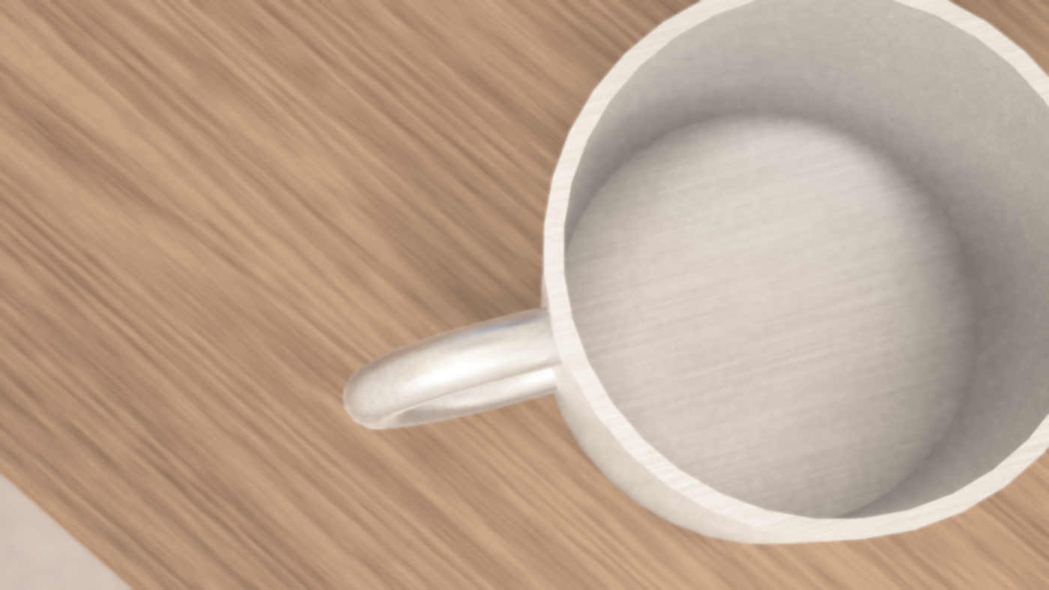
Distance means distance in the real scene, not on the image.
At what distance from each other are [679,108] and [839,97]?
3.0cm

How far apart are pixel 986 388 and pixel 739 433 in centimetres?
4.8

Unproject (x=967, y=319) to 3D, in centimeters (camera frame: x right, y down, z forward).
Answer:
(8.7, 0.5, 35.2)

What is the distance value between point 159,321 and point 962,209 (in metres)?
0.158

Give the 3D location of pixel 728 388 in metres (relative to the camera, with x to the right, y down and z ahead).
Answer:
(0.040, 0.018, 0.350)

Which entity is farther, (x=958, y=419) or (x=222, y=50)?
(x=222, y=50)

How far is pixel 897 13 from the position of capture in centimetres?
28.7

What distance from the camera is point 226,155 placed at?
0.361 meters

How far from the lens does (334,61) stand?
0.364m

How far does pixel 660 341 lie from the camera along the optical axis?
1.153 ft

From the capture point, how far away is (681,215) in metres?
0.355

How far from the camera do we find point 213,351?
35.5 cm

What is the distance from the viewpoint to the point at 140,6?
36.6cm

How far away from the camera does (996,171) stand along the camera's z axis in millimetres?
316

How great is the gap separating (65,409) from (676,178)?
0.424 ft

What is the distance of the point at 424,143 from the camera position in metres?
0.361

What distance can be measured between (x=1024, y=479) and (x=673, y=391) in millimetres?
71

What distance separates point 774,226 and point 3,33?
0.161 m

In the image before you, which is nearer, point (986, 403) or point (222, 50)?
point (986, 403)

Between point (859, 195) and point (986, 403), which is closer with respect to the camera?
point (986, 403)

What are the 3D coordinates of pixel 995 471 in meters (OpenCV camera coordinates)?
(0.071, 0.027, 0.271)
